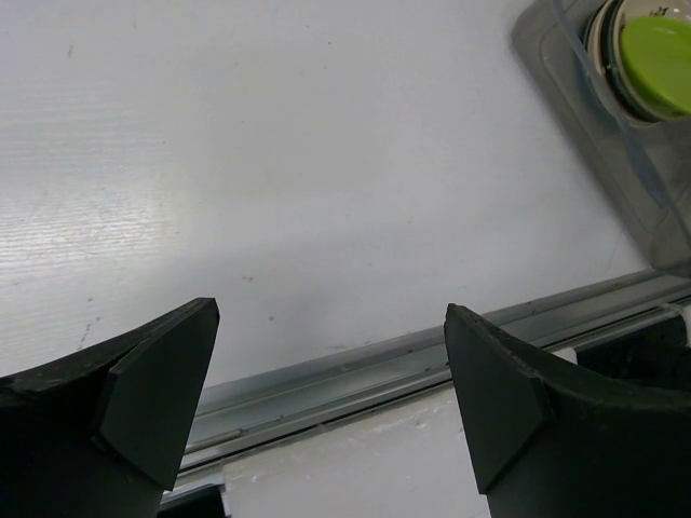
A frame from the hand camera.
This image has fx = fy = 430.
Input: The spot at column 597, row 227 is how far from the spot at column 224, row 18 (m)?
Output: Somewhere around 0.469 m.
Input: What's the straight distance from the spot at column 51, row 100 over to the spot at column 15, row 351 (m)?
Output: They're about 0.182 m apart.
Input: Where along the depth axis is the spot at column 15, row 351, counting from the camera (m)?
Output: About 0.299 m from the camera.
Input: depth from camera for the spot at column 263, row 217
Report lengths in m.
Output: The spot at column 263, row 217 sits about 0.363 m away.
